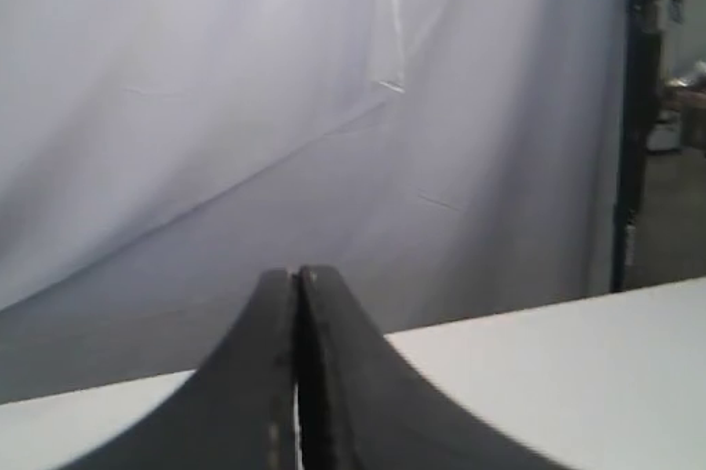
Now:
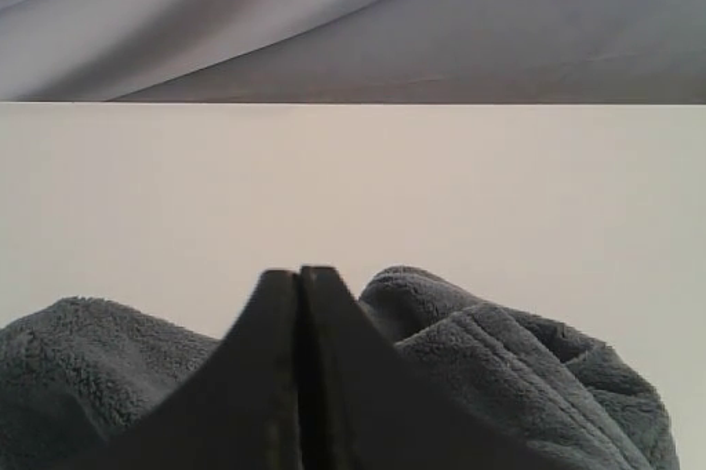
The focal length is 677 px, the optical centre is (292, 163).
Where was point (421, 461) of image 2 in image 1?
on the gripper
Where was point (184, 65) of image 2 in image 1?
out of view
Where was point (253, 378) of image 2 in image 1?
on the gripper
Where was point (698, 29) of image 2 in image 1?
[411, 227]
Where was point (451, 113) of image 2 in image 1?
hidden
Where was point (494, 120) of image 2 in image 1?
hidden
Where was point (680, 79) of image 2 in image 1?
[407, 268]
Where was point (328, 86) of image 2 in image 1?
[97, 325]
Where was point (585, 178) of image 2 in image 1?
hidden
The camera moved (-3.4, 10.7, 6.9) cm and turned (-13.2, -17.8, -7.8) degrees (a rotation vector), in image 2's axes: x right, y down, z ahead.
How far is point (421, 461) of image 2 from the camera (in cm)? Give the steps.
Same point in image 1: it moves with the camera, so can't triangulate
Estimated depth ≈ 6.0 cm
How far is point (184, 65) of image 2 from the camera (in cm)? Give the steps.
Same point in image 1: out of view, so can't triangulate
Estimated depth ≈ 112.9 cm
